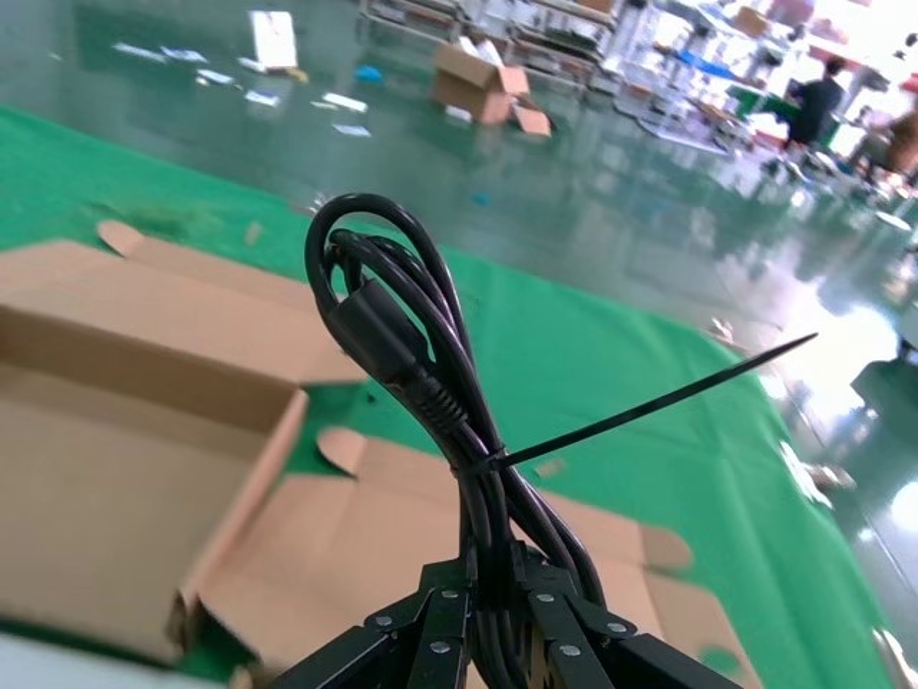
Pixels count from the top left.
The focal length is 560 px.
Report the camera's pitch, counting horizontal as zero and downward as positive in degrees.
34°
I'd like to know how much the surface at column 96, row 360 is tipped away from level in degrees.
83°
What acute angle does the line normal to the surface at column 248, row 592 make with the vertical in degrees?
20°
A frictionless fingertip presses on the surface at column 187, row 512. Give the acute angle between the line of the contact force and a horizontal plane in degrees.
88°
